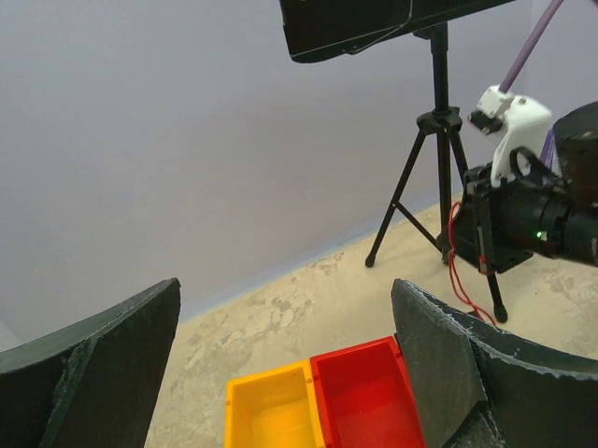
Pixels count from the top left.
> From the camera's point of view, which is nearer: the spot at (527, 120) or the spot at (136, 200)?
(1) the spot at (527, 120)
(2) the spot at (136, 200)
(1)
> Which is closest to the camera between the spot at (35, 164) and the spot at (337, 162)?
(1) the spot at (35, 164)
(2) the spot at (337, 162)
(1)
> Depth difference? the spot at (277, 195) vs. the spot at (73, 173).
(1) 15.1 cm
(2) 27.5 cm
(1)
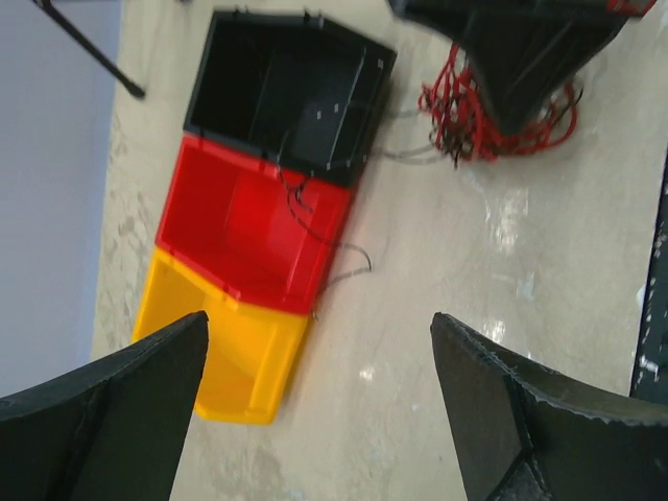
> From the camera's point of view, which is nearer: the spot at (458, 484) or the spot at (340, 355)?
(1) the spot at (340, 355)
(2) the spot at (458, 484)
(2)
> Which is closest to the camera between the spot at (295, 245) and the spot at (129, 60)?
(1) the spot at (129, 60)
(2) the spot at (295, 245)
(2)
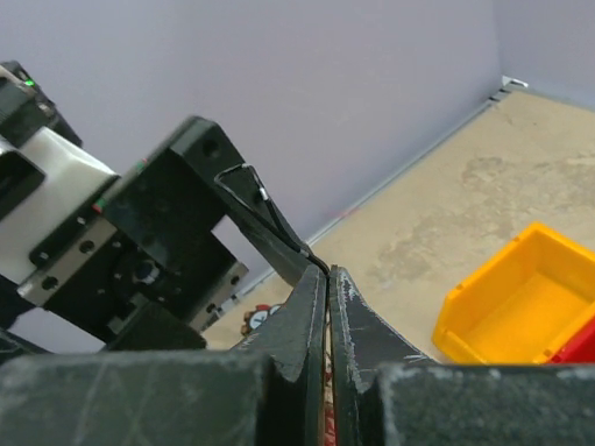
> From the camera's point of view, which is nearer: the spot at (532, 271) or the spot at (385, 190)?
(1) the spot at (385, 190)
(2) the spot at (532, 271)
(2)
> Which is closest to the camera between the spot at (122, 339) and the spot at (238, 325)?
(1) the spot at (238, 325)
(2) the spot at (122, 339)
(2)
